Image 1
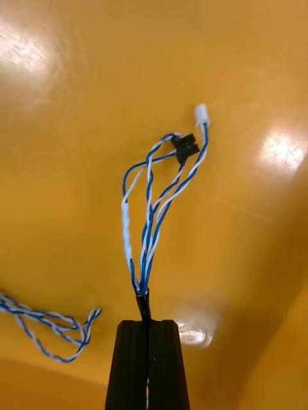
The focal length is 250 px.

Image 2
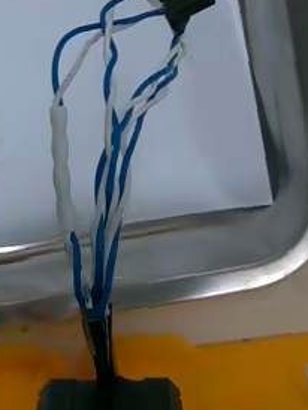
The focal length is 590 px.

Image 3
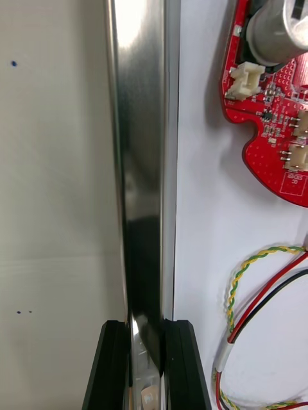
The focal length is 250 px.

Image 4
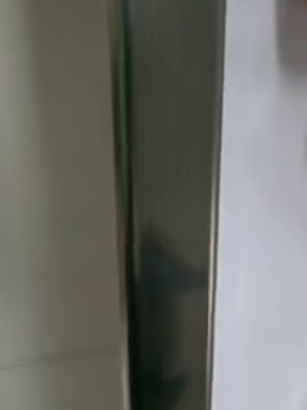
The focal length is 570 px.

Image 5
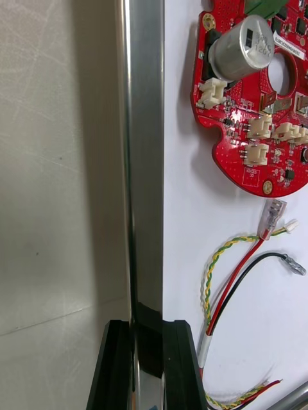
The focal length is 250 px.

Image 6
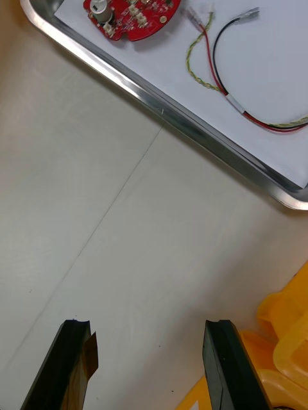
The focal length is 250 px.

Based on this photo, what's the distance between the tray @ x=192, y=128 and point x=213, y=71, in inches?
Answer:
2.2
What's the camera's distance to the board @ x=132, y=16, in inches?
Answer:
8.9
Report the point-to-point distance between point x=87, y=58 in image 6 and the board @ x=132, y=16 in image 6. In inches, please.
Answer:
2.2
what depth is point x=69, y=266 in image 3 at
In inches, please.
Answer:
5.0
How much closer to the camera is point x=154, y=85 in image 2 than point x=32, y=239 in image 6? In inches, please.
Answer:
2.1
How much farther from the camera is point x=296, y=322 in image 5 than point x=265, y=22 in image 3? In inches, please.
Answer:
4.2
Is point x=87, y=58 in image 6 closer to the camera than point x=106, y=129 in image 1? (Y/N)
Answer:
N
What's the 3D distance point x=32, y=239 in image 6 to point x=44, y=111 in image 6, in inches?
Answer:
5.6
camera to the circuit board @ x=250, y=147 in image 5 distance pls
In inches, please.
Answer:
4.0
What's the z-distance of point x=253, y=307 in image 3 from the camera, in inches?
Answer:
6.0
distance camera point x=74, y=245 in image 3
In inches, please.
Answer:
4.8
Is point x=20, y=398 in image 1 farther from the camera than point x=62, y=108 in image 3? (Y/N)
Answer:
Y
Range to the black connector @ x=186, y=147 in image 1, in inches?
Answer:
4.5
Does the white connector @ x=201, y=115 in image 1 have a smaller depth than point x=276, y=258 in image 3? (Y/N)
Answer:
Y
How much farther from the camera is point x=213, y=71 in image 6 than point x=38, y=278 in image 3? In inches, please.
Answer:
4.4
